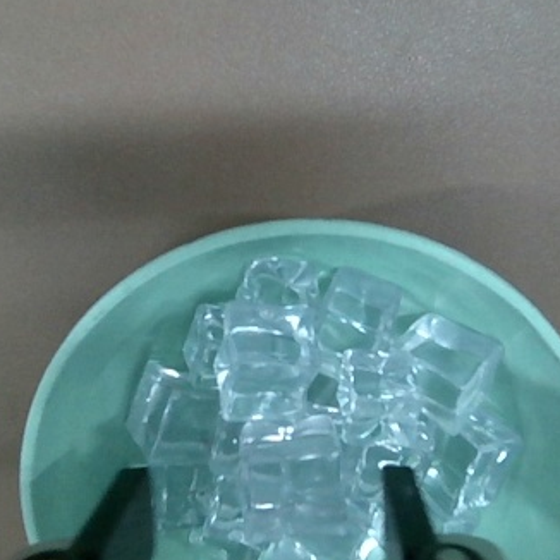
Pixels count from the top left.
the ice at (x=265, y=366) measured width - 2.6 centimeters
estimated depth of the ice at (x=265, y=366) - 17.7 centimeters
